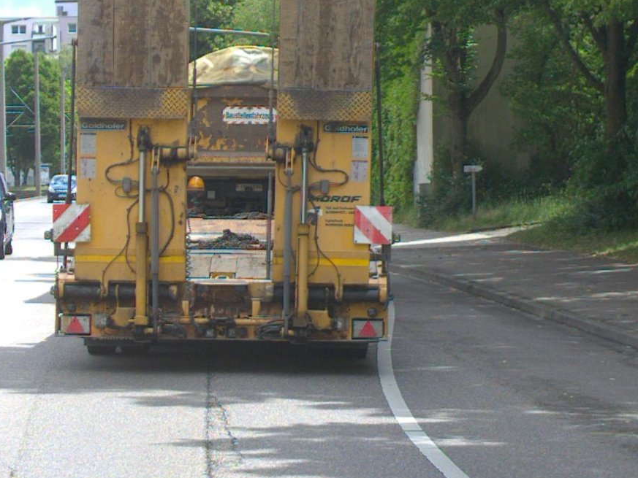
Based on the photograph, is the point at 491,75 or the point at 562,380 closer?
the point at 562,380

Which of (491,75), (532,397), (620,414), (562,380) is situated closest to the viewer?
(620,414)

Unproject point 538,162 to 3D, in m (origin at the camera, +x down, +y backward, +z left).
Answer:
(-1.87, -61.86, -5.38)

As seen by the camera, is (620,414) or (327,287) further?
(327,287)

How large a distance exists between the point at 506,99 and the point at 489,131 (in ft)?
3.07

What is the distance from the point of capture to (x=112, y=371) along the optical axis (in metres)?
18.9

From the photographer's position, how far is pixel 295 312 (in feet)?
61.0

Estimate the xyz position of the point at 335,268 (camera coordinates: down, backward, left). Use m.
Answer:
(0.22, -18.53, -0.13)

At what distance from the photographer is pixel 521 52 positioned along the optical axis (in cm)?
5930

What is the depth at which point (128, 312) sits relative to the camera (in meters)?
18.6

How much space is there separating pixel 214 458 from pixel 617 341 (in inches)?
415

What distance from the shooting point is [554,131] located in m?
59.8

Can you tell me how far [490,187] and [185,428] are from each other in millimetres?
45331

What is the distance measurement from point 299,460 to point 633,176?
3403cm

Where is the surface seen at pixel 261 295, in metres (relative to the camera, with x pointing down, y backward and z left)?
(0.42, -18.56, 0.43)

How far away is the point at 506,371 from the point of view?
64.5ft

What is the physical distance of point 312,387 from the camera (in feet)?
58.8

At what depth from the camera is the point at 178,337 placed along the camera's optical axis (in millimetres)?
18452

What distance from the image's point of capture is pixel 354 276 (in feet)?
60.6

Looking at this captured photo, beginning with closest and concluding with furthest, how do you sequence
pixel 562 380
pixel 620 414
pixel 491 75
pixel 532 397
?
pixel 620 414 → pixel 532 397 → pixel 562 380 → pixel 491 75

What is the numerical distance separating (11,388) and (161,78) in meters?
2.55

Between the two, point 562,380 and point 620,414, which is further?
point 562,380

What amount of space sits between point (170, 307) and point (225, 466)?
5.45 m
